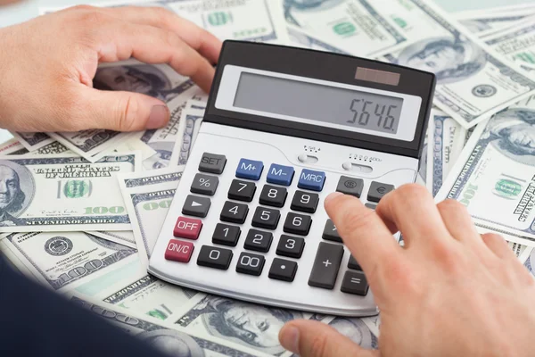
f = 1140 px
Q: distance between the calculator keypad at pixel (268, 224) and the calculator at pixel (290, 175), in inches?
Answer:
1.6 inches.
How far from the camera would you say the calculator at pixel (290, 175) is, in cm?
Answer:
71.9 centimetres.
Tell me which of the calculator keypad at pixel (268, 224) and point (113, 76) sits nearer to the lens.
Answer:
The calculator keypad at pixel (268, 224).
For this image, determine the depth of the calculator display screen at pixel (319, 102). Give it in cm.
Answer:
74.9 centimetres.
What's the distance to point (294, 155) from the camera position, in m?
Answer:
0.734 metres.
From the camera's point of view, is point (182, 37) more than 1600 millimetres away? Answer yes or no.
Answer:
No.
